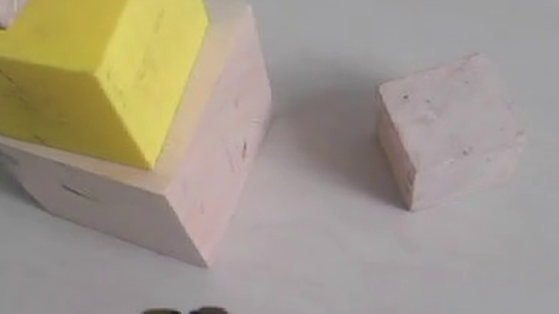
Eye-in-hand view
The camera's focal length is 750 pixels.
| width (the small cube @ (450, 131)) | 5 centimeters |
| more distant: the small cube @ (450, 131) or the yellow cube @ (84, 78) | The small cube |
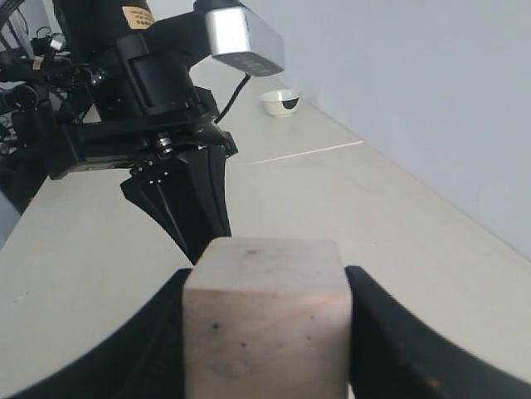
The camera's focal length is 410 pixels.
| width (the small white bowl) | 10 centimeters |
